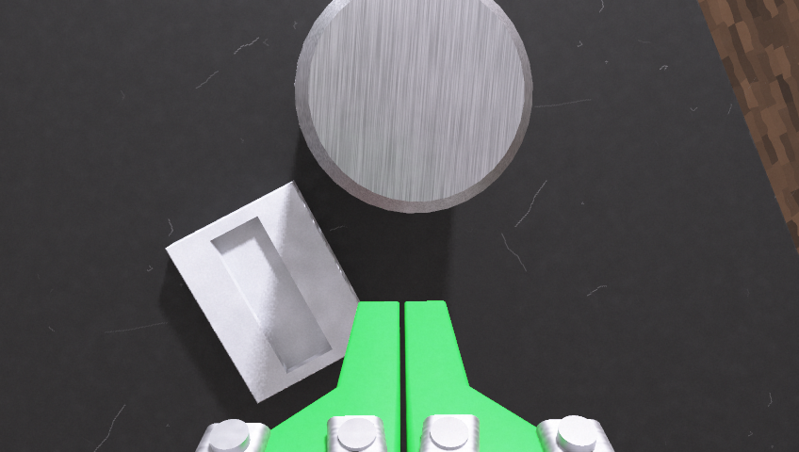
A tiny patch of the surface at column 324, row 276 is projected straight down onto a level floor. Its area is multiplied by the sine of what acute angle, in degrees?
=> 90
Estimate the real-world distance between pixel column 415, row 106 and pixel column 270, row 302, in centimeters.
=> 14.2
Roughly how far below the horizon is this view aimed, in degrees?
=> 80
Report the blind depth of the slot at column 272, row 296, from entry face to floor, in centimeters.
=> 0.6
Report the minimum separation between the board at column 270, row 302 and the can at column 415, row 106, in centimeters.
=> 1.6
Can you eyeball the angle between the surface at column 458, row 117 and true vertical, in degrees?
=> 90
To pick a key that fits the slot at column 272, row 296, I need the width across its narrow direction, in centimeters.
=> 2.4
